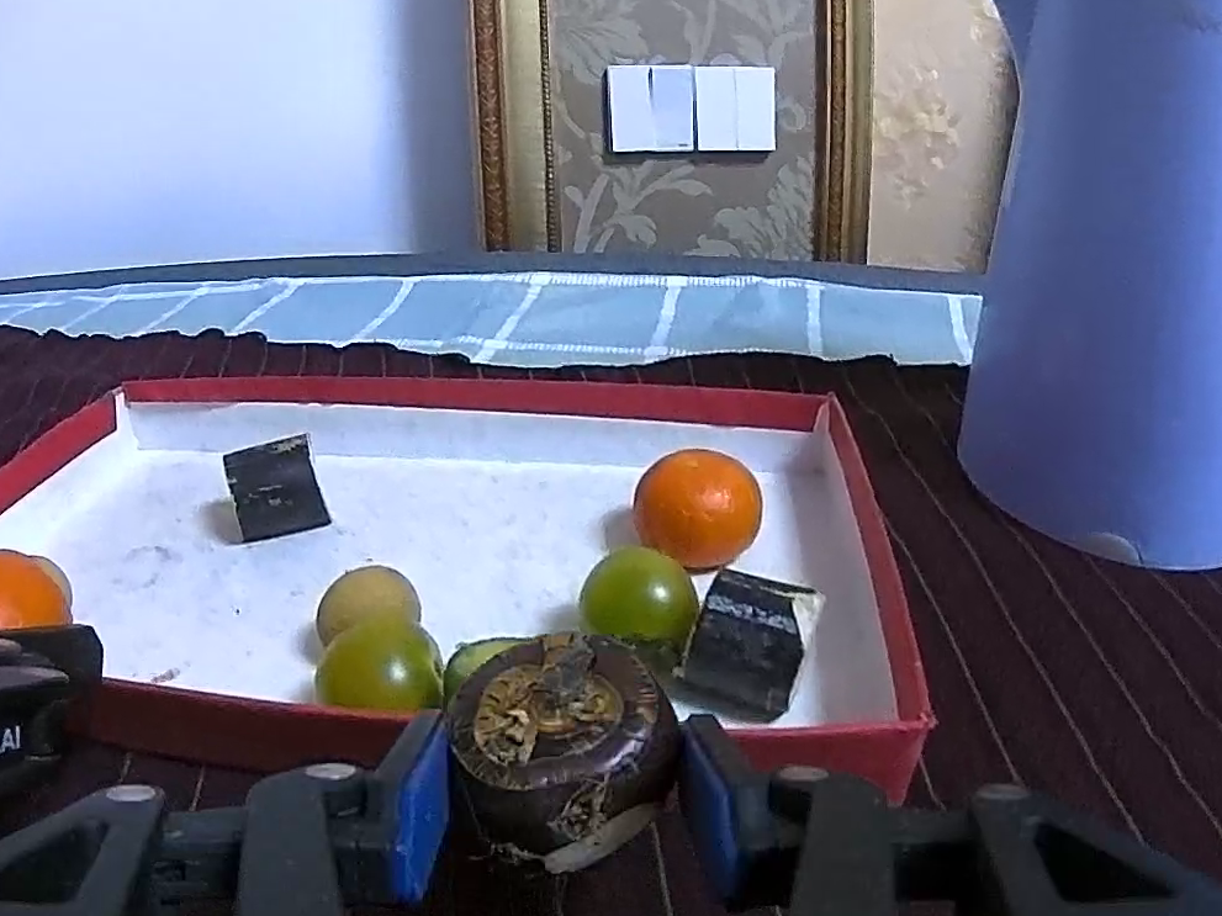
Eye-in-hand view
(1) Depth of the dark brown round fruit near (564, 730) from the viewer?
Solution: About 13.2 cm.
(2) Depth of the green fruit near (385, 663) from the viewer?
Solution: About 22.1 cm.
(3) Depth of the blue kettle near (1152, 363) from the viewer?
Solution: About 27.0 cm.
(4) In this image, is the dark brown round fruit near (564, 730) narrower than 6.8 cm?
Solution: Yes
